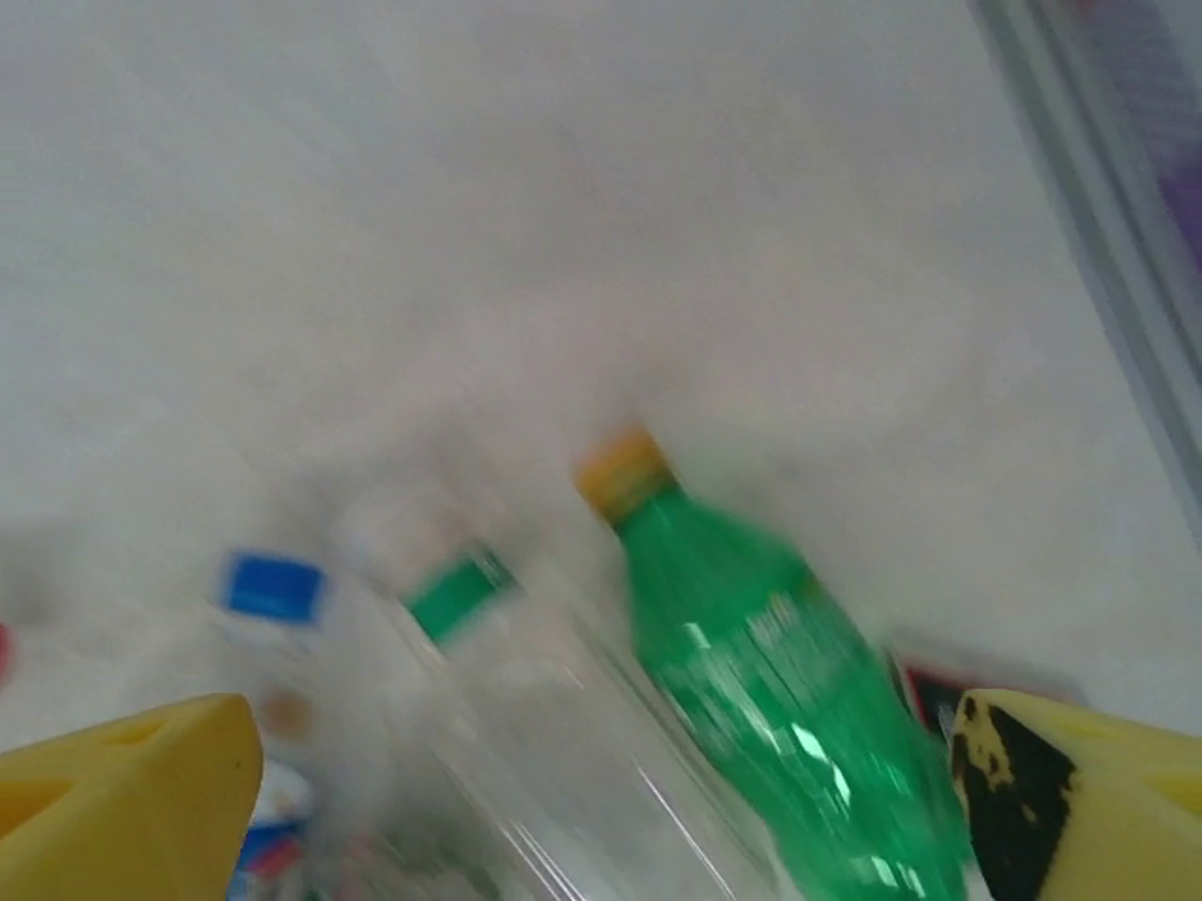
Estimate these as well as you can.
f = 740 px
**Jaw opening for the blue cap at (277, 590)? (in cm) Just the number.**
1.8

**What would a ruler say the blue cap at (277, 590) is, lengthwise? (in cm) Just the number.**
2.8

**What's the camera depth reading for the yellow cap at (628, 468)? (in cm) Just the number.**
23.3

